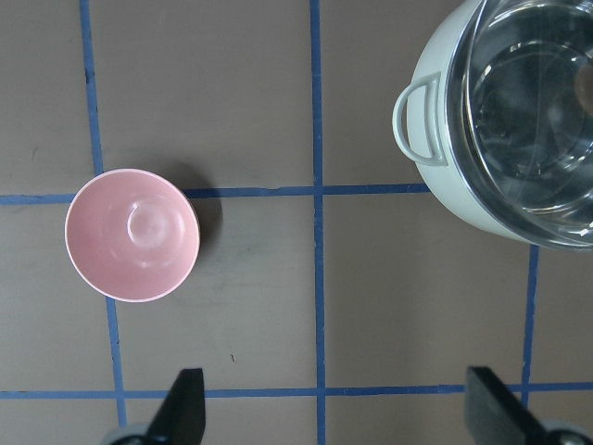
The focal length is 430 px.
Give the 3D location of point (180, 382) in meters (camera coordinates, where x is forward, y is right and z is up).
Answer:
(0.134, -0.038, -0.050)

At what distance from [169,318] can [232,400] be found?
0.124m

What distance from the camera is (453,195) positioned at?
371mm

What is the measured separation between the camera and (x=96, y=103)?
0.461 metres

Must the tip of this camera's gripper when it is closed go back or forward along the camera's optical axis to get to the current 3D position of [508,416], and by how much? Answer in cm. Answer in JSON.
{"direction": "back", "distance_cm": 4.6}

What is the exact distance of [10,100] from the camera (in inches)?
18.20

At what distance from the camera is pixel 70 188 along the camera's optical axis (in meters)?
0.476

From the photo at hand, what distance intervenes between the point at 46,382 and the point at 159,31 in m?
0.427

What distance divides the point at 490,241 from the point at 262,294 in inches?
10.32

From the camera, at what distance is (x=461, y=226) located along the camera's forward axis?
0.474 metres

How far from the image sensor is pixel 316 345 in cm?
49.8

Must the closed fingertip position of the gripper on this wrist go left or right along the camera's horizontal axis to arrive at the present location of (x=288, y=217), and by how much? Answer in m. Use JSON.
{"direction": "left", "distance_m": 0.025}

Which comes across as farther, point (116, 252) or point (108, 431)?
point (108, 431)

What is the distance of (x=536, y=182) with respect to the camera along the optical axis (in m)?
0.412

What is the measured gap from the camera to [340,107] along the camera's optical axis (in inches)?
17.98

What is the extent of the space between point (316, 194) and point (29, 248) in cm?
33.3

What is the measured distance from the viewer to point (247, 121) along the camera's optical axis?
1.513 feet

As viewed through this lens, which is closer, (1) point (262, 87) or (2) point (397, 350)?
(1) point (262, 87)

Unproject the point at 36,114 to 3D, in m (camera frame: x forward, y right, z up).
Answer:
(0.464, -0.287, 0.117)

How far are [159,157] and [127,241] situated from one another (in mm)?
100

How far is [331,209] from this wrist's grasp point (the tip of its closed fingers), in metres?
0.322

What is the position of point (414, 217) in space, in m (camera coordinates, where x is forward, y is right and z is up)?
(0.473, 0.126, 0.005)

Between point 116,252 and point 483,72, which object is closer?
point 483,72

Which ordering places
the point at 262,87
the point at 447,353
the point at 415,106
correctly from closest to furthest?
the point at 415,106, the point at 262,87, the point at 447,353

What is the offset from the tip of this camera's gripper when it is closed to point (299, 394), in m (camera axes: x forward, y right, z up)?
(0.348, -0.013, -0.146)

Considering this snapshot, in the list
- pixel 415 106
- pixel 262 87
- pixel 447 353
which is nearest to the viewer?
pixel 415 106

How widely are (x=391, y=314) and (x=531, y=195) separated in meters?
0.194
